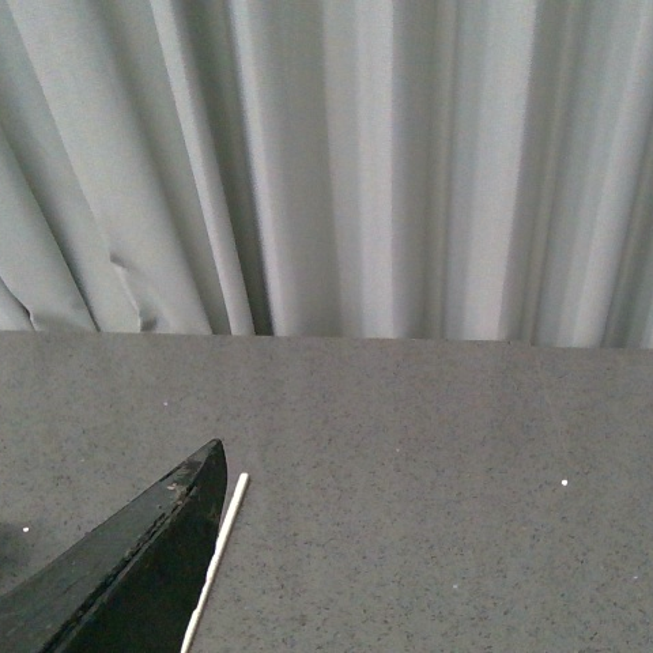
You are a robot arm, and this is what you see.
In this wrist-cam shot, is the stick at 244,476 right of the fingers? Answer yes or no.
No.
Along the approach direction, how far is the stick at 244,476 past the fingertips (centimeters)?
Roughly 27.6 centimeters.
